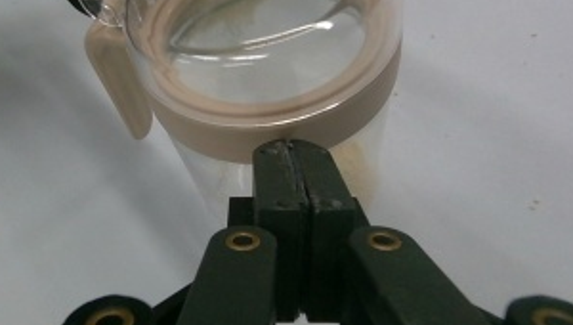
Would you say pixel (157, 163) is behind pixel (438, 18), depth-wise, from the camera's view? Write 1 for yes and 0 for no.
0
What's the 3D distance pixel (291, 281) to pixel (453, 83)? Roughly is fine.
About 18 centimetres.
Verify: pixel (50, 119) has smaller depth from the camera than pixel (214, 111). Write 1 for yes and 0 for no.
0
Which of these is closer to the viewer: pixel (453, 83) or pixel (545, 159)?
Pixel (545, 159).
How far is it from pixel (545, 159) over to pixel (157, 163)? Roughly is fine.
About 18 centimetres.
